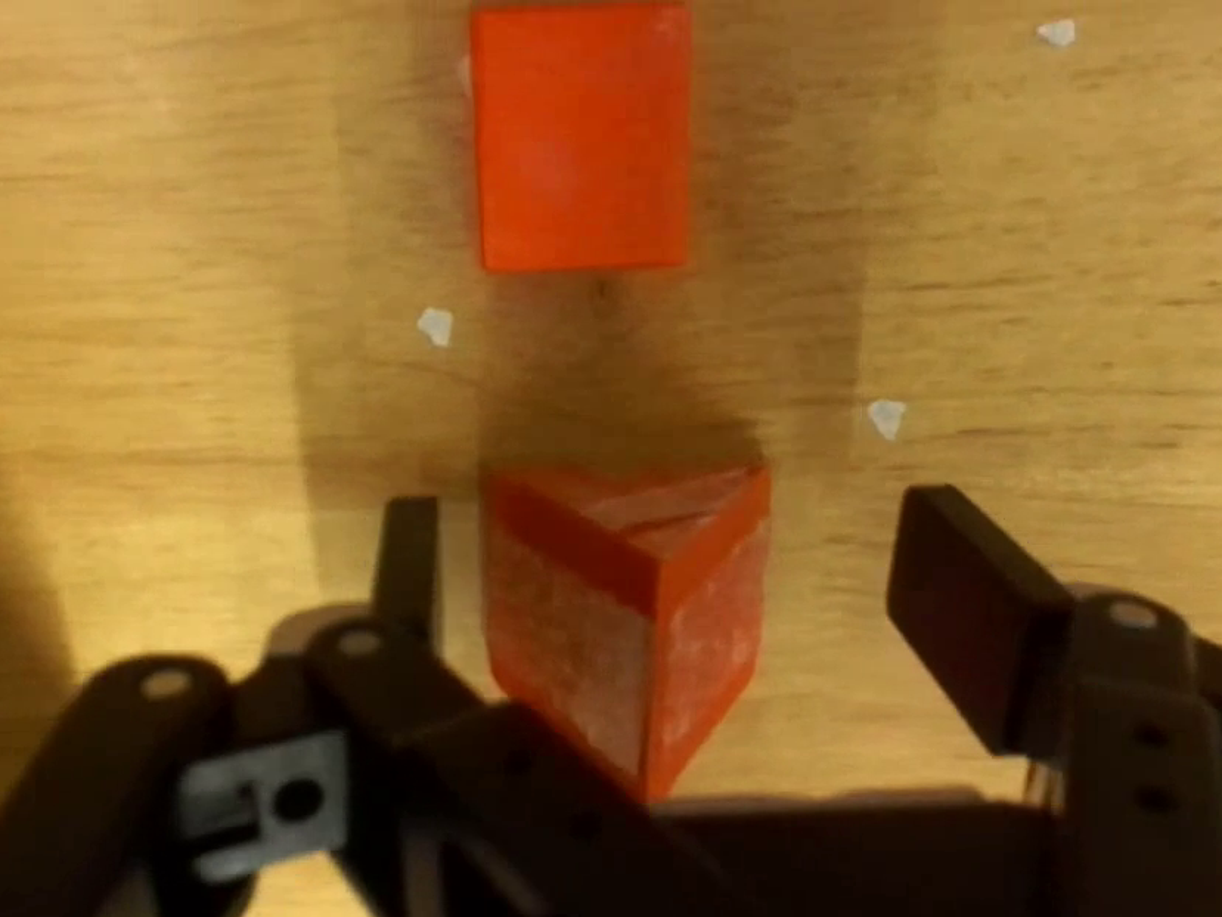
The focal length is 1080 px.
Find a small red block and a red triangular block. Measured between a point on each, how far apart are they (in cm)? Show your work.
Small red block: pixel (582, 141), depth ≈ 14.9 cm
Red triangular block: pixel (574, 634), depth ≈ 15.6 cm
Gap in the image plane ≈ 6.8 cm
Depth gap = 15.6 - 14.9 = 0.7 cm
Distance = √(gap in the image plane² + depth gap²) = √(6.8² + 0.7²) = 6.8 cm
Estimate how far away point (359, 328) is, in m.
0.174
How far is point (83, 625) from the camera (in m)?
0.192
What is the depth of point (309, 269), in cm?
17.1
